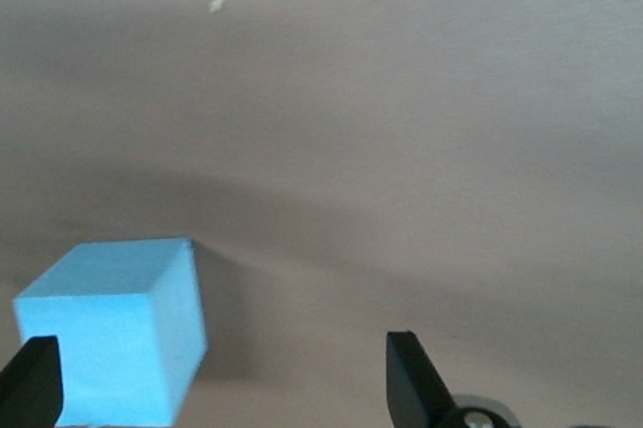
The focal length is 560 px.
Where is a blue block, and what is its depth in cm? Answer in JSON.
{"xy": [116, 327], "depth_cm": 21.5}
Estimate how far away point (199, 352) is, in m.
0.268
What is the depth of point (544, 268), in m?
0.247
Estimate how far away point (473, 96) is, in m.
0.236
